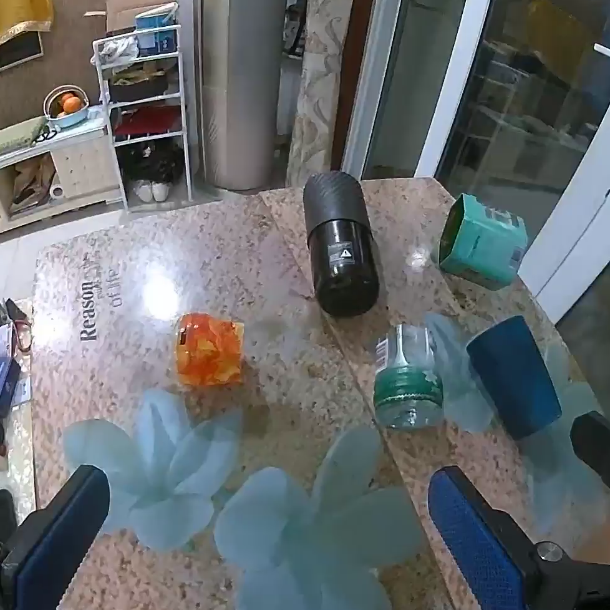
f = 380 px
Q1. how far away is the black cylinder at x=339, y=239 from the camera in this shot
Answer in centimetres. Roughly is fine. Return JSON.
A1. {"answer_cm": 37}

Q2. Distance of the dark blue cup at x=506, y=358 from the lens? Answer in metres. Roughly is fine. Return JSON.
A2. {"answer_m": 0.33}

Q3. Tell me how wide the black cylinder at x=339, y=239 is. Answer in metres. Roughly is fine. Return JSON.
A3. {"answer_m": 0.07}

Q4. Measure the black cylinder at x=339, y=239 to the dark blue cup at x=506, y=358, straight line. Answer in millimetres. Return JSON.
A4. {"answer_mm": 206}

